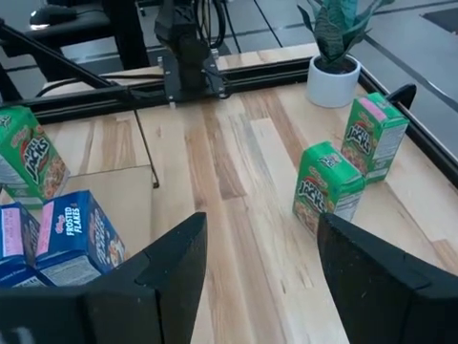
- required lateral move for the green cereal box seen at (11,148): left
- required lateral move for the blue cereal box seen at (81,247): left
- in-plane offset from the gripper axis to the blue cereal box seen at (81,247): 134 mm left, then 87 mm down
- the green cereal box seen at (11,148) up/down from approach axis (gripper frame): 49 mm down
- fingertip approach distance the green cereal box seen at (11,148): 274 mm
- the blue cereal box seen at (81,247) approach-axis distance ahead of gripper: 115 mm
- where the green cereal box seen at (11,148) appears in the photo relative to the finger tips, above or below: above
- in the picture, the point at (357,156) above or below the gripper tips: above
